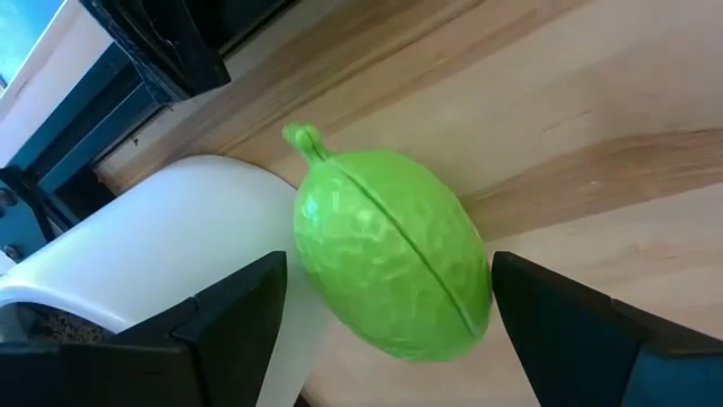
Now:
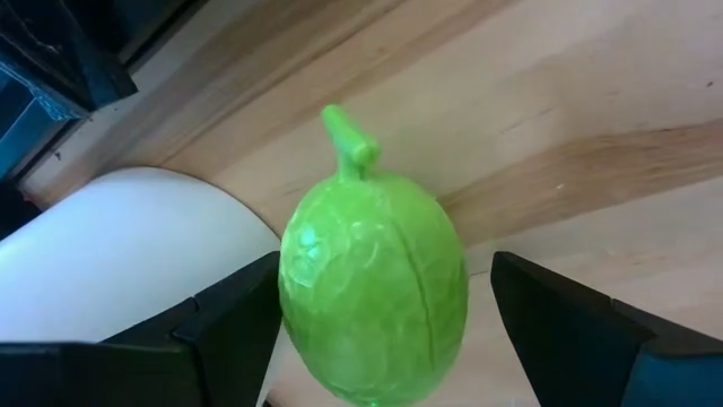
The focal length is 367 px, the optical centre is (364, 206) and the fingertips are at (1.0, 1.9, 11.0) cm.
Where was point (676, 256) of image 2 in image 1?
[703, 252]
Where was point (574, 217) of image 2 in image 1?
[604, 212]
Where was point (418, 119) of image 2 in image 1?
[464, 118]
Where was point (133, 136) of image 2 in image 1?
[205, 126]
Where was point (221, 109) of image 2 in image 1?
[288, 103]
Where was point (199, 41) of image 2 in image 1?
[279, 42]
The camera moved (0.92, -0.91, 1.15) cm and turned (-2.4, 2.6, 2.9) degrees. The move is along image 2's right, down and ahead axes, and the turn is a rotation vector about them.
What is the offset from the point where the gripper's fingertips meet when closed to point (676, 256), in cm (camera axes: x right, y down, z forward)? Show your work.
Same point in image 1: (703, 252)
Lens distortion: small
Without the rotation = (703, 252) rotated by (2.4, -2.6, -2.9) degrees = (674, 219)
Parallax in y = 219 − 256 = -37 px
Pixels from centre = 219 − 206 = 13 px
Depth = (focal length × move down − pixels from centre × move ahead) / parallax = (367 × (-0.91) − 13 × 1.15) / (-37) = (-333.97 − 14.95) / (-37) = -348.92 / (-37) = 9.4 cm
Right of the camera = (x − centre x) × depth / focal length = (676 − 364) × 9.4 / 367 = 8.0 cm
Down from the camera = (y − centre y) × depth / focal length = (256 − 206) × 9.4 / 367 = 1.3 cm
Offset = (right, down, depth) − fingertips = (8.0, 1.3, 9.4) − (1.0, 1.9, 11.0) = (7.0, -0.6, -1.6) cm
Between the fingers? no
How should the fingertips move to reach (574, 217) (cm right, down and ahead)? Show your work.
Same point in image 1: (604, 212)
Lens distortion: small
Without the rotation = (604, 212) rotated by (2.4, -2.6, -2.9) degrees = (581, 185)
Parallax in y = 185 − 217 = -32 px
Pixels from centre = 185 − 206 = -21 px
Depth = (focal length × move down − pixels from centre × move ahead) / parallax = (367 × (-0.91) − (-21) × 1.15) / (-32) = (-333.97 − (-24.15)) / (-32) = -309.82 / (-32) = 9.7 cm
Right of the camera = (x − centre x) × depth / focal length = (574 − 364) × 9.7 / 367 = 5.6 cm
Down from the camera = (y − centre y) × depth / focal length = (217 − 206) × 9.7 / 367 = 0.3 cm
Offset = (right, down, depth) − fingertips = (5.6, 0.3, 9.7) − (1.0, 1.9, 11.0) = (4.6, -1.6, -1.3) cm
Between the fingers? no
